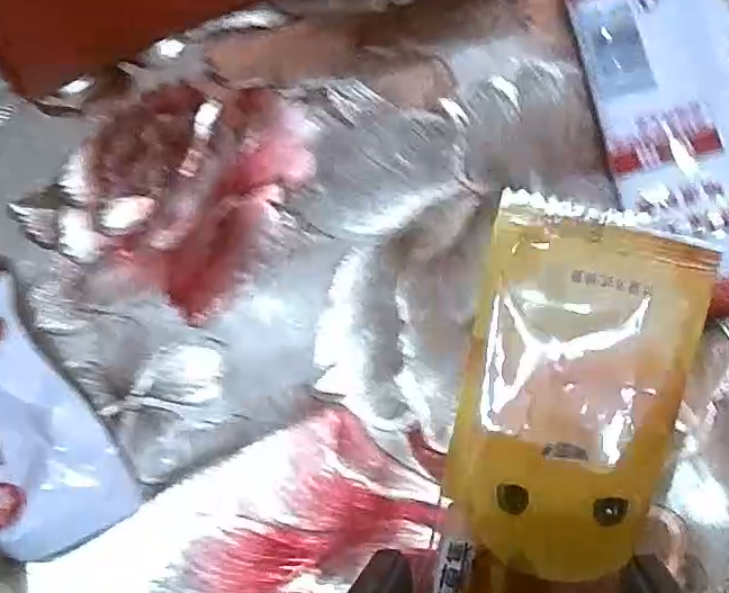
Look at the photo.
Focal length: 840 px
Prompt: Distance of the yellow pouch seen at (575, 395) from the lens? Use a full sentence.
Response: The distance between the lens and the yellow pouch seen at (575, 395) is 14.3 cm.

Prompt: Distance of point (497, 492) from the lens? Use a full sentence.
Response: The distance between the lens and point (497, 492) is 14.5 cm.

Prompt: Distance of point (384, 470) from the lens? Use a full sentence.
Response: The distance between the lens and point (384, 470) is 18.0 cm.

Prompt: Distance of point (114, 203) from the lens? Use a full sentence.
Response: The distance between the lens and point (114, 203) is 22.4 cm.

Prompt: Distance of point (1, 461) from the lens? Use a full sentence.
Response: The distance between the lens and point (1, 461) is 18.0 cm.

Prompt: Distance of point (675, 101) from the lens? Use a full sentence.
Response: The distance between the lens and point (675, 101) is 19.6 cm.

